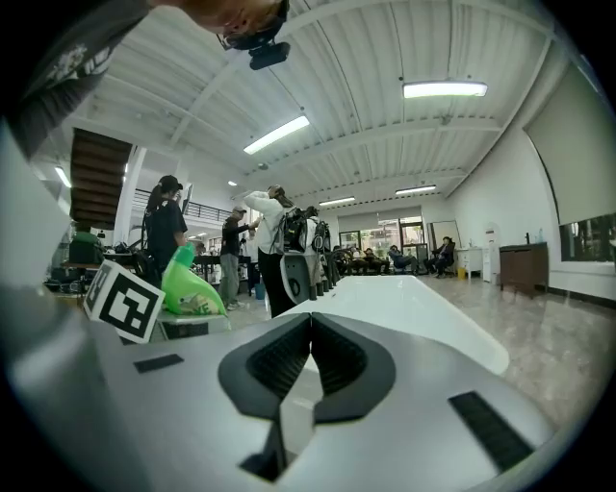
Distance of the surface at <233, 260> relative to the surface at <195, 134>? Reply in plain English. Just about 2.42 m.
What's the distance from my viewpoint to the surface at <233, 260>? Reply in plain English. Around 2.17 m.
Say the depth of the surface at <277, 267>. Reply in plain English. 1.22 m from the camera.
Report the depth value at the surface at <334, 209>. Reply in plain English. The depth is 5.02 m.
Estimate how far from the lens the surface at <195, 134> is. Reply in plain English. That's 1.83 m.
